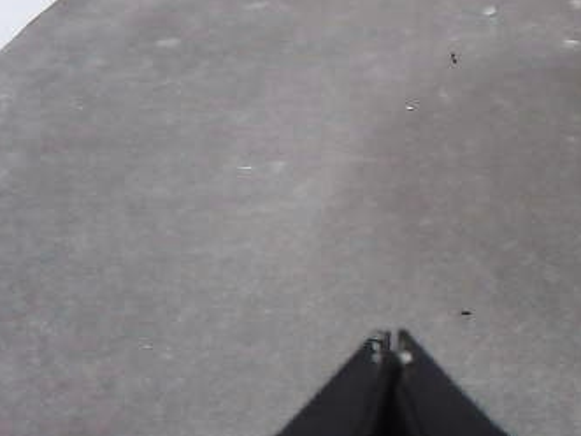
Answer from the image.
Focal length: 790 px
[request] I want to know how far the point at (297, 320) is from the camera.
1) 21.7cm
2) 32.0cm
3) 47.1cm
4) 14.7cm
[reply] 2) 32.0cm
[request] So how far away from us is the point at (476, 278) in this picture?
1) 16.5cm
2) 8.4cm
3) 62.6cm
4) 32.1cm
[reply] 4) 32.1cm
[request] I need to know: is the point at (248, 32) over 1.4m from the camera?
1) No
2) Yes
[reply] 1) No
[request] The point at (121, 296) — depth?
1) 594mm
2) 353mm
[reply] 2) 353mm
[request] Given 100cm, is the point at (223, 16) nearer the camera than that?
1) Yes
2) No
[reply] 1) Yes
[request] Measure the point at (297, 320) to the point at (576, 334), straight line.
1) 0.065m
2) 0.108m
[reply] 2) 0.108m
